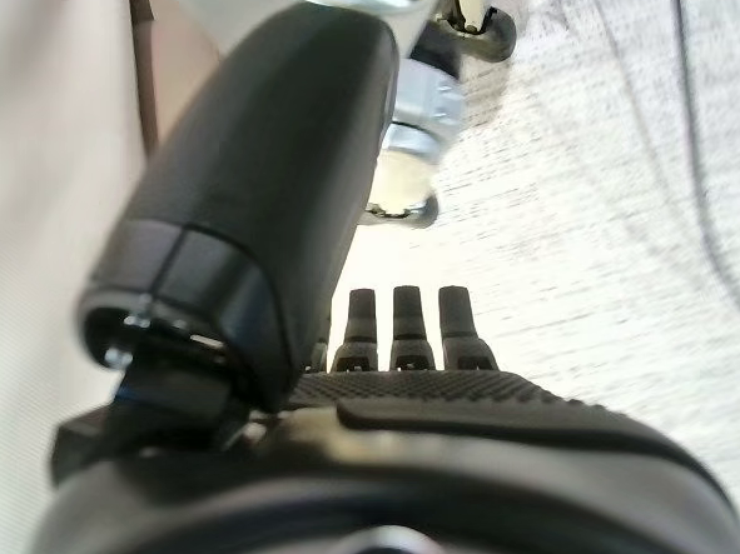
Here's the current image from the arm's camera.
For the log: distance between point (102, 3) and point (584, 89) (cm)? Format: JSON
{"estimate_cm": 62.8}

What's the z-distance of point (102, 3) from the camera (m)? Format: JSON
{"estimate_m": 0.402}

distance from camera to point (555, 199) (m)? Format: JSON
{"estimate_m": 0.573}

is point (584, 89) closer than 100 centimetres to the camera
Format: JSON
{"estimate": true}

